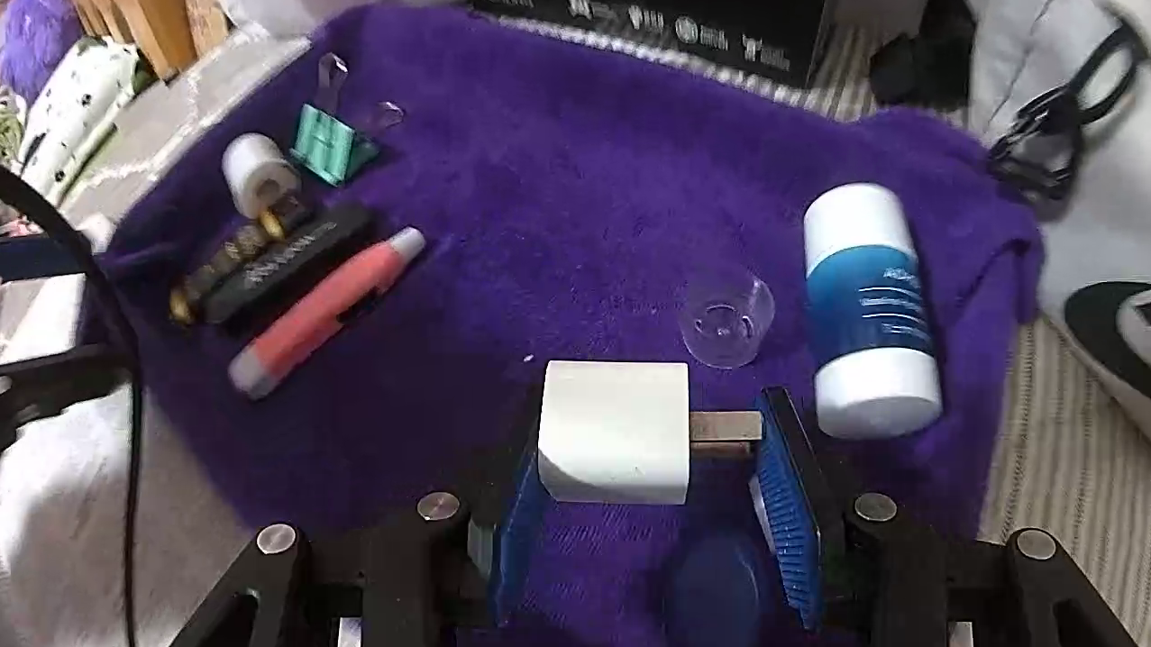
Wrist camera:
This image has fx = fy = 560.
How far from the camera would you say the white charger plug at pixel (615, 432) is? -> Approximately 0.099 m
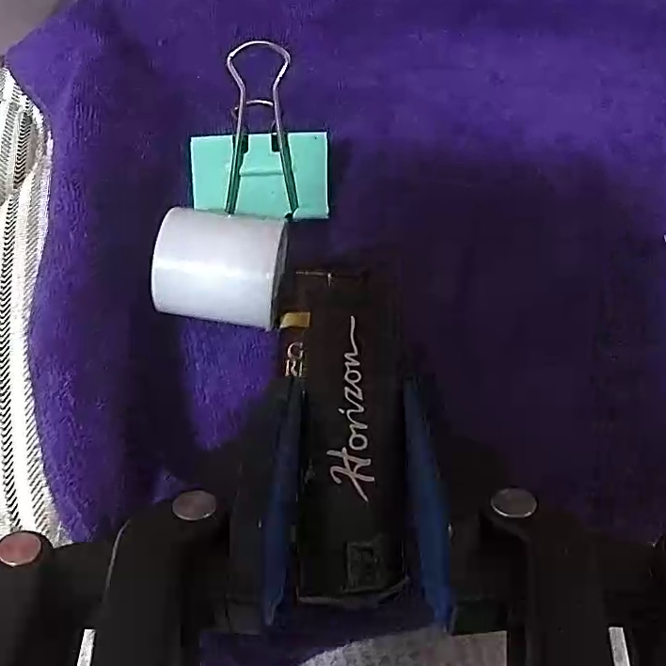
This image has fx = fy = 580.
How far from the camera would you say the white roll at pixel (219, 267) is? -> Approximately 0.139 m
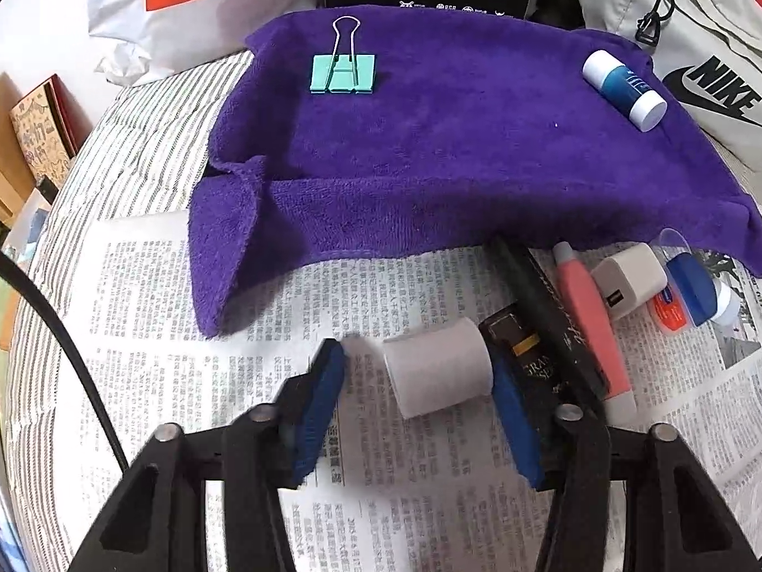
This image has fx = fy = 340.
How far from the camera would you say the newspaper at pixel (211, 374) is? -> Approximately 0.115 m
